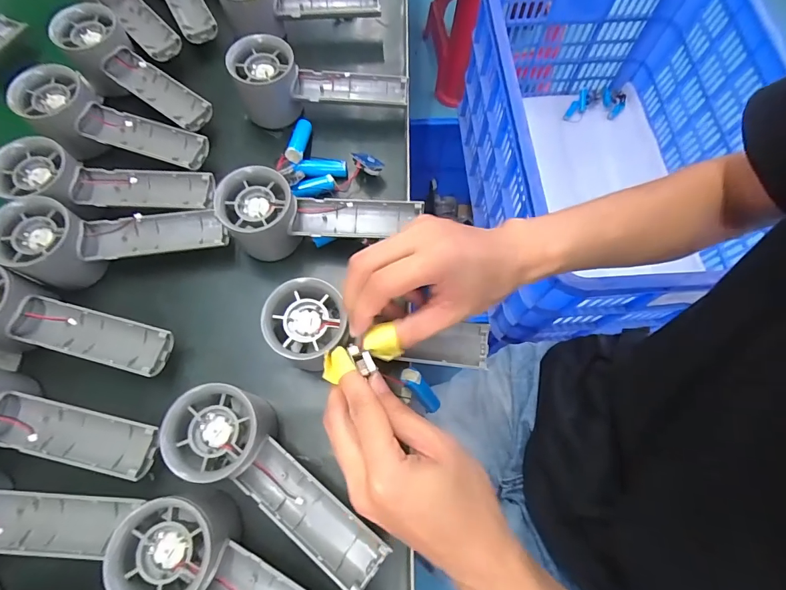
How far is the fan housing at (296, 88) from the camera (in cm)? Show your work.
Edges: (225, 60), (405, 115)
Physical size ≈ 17.4 cm
Size in pixels = √((405 - 225)² + (115 - 60)²) = 188 px
Focal length ≈ 400 px
Distance = focal length · physical size / size in pixels = 400 · 17.4 / 188 = 37.0 cm
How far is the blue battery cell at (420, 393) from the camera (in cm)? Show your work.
Edges: (403, 369), (437, 410)
Physical size ≈ 4.0 cm
Size in pixels = √((437 - 403)² + (410 - 369)²) = 53 px
Distance = focal length · physical size / size in pixels = 400 · 4.0 / 53 = 30.2 cm
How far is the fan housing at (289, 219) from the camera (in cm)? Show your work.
Edges: (215, 189), (398, 231)
Physical size ≈ 15.2 cm
Size in pixels = √((398 - 215)² + (231 - 189)²) = 188 px
Distance = focal length · physical size / size in pixels = 400 · 15.2 / 188 = 32.3 cm
